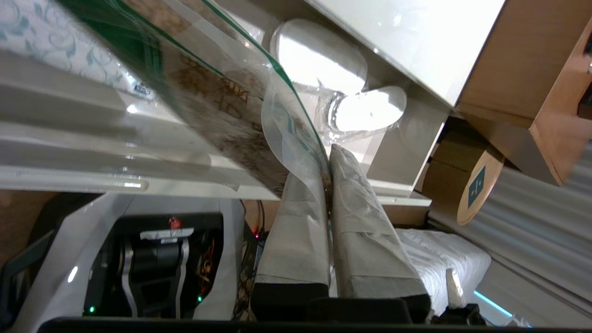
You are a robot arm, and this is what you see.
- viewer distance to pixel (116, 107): 0.421 meters.
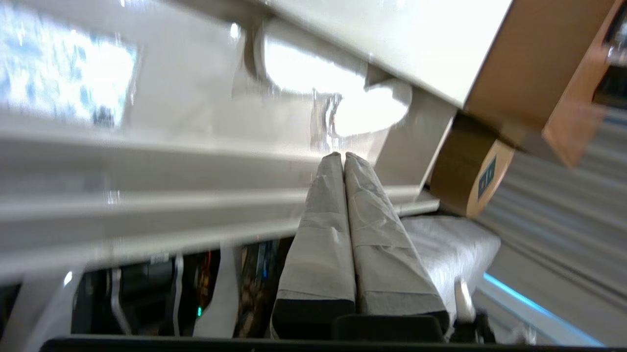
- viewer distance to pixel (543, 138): 0.585 meters.
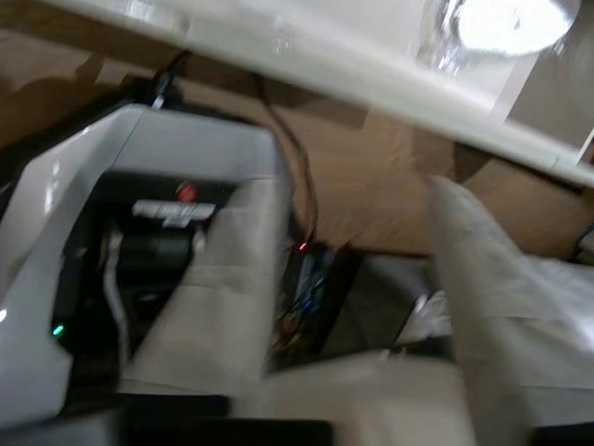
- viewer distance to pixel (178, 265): 0.843 meters.
